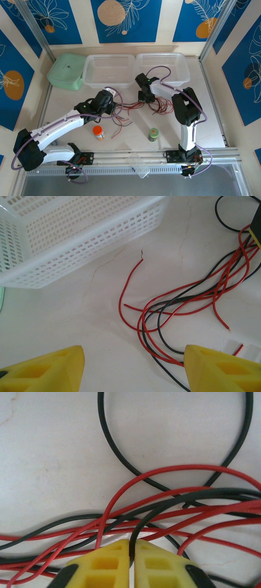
**Question:** Please report the distance between the lens and the point at (226, 504). Tell me briefly.
**Answer:** Roughly 104 mm.

**Question:** Please report the distance between the lens and the point at (144, 407). Tell me briefly.
**Answer:** Roughly 90 mm.

**Question:** Please report the distance between the lens and the point at (80, 482). Tell me briefly.
**Answer:** Roughly 107 mm.

